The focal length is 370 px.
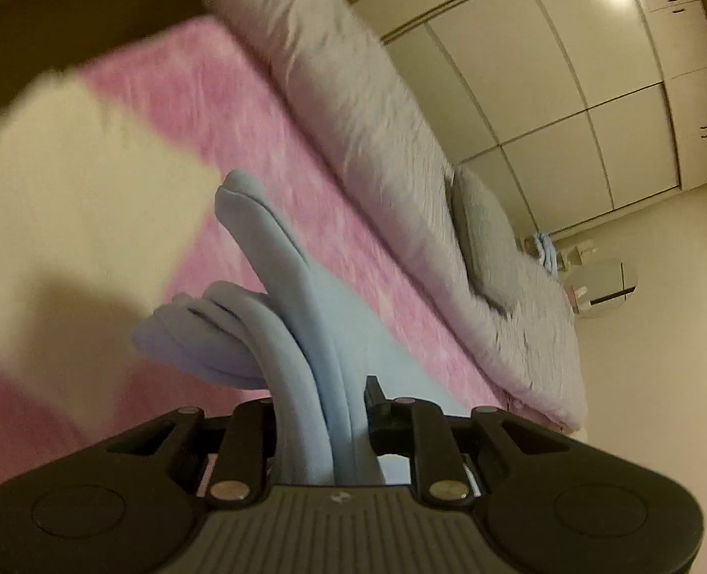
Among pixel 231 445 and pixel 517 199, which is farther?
pixel 517 199

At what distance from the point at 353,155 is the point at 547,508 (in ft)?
2.37

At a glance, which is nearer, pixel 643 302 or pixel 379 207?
pixel 379 207

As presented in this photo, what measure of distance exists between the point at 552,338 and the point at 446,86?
1445mm

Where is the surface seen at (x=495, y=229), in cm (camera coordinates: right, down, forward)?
(42.5, -17.5, 104.5)

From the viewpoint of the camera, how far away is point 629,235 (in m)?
2.01

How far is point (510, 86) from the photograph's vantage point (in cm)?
172.3

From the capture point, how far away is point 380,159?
721 mm

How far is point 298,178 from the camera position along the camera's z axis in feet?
2.10

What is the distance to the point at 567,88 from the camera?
1.63 meters

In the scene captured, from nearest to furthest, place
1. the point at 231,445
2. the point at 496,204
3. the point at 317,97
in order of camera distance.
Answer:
the point at 231,445 → the point at 317,97 → the point at 496,204

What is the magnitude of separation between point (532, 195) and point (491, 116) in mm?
638

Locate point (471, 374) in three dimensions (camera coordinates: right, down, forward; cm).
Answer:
(36.7, 27.2, 108.6)

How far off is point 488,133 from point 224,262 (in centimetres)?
201.0

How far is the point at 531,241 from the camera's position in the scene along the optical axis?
7.075 ft

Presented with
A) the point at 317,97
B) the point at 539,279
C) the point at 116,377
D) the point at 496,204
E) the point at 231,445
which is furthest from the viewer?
the point at 539,279

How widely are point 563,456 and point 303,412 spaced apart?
68 millimetres

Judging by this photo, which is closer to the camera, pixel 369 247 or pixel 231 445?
pixel 231 445

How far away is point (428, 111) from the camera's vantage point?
6.442ft

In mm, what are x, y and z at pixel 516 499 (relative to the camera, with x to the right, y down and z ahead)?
(31, 40, 57)

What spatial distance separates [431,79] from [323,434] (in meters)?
2.14

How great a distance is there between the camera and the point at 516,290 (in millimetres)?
1185

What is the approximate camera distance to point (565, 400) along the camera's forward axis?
1277 mm
